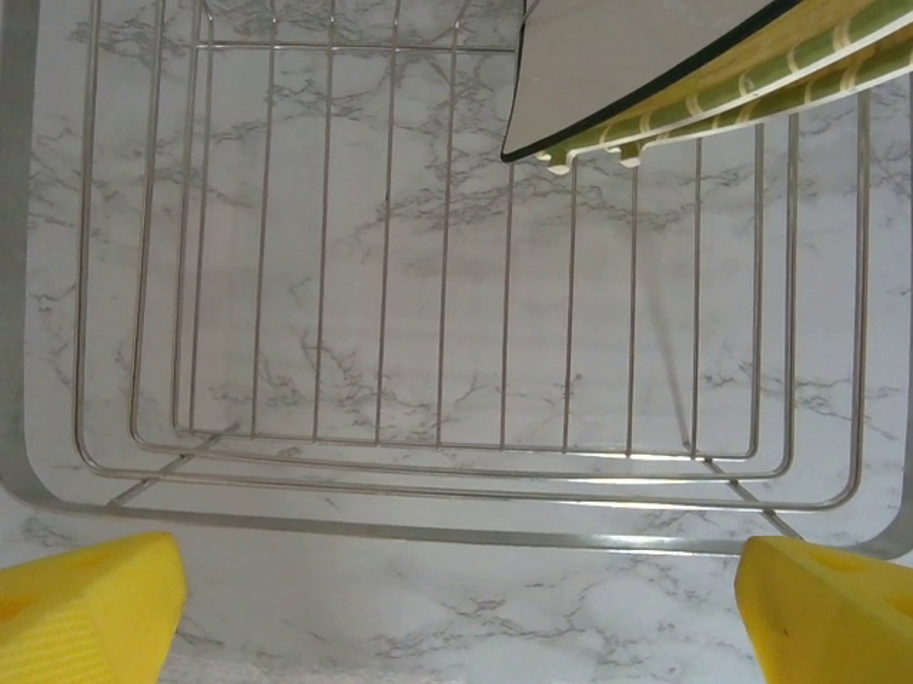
Which way, closer to the camera or farther from it, must the rack located at (430, 456) be carried to arrive at the yellow plate located at (771, 79)?
A. closer
B. farther
Answer: A
Which way in the image, up or down, should the robot move the yellow plate located at (771, 79) to put it at the rack located at (430, 456)?
A. down
B. up
Answer: A
Determine if the rack located at (430, 456) sits right or left of the yellow plate located at (771, 79) in the picture.
A. right
B. left
Answer: B
State whether the gripper appears to the left or right of the white square plate located at (642, 59) in the photo.
A. left
B. right
Answer: A
Is the rack located at (430, 456) closer to the camera or farther from it than the white square plate located at (642, 59)?
A. farther
B. closer
Answer: A
